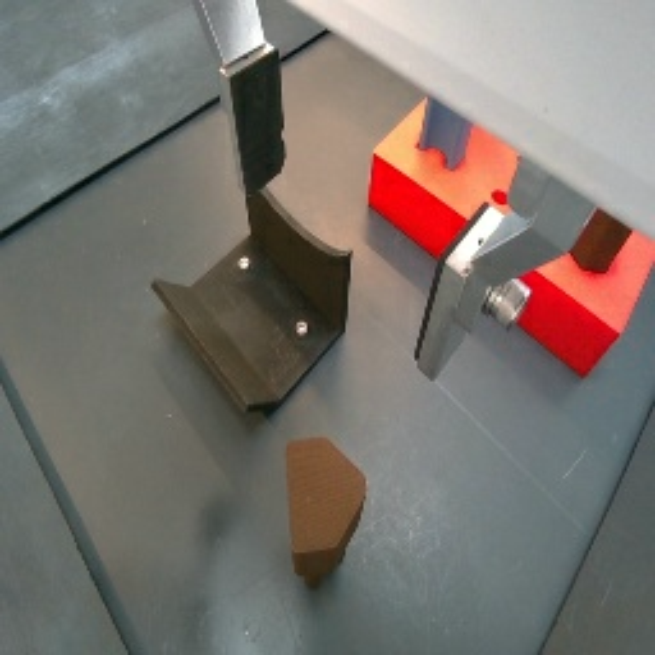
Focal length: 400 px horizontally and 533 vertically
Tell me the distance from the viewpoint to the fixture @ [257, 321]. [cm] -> It's 33.9 cm away.
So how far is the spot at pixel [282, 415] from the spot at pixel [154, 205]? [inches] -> It's about 8.9 in.
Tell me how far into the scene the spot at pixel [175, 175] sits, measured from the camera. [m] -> The spot at pixel [175, 175] sits about 0.430 m away.
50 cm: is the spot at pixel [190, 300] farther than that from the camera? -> Nope
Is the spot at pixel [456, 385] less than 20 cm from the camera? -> Nope
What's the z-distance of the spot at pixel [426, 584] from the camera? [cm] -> The spot at pixel [426, 584] sits about 25.9 cm away.
